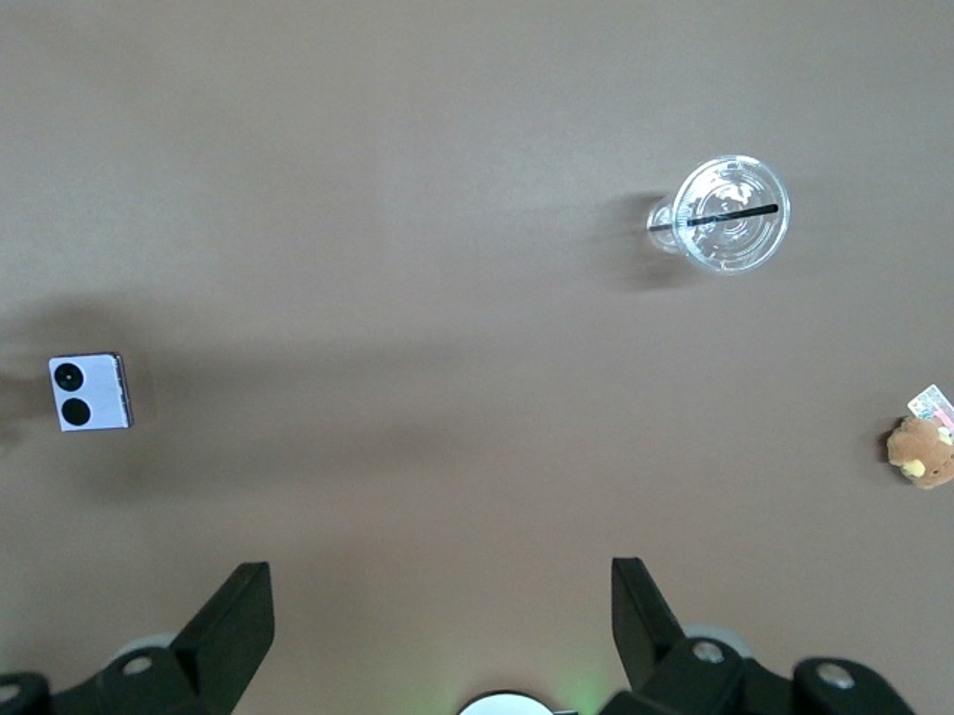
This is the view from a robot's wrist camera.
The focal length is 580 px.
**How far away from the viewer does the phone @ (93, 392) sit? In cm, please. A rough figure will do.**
Close to 63 centimeters.

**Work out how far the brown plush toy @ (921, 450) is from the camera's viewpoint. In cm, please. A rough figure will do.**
That's 63 centimeters.

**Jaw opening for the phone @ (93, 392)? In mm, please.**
Roughly 80 millimeters.

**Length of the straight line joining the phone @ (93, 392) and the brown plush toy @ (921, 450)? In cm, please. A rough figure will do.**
About 91 centimeters, straight-line.

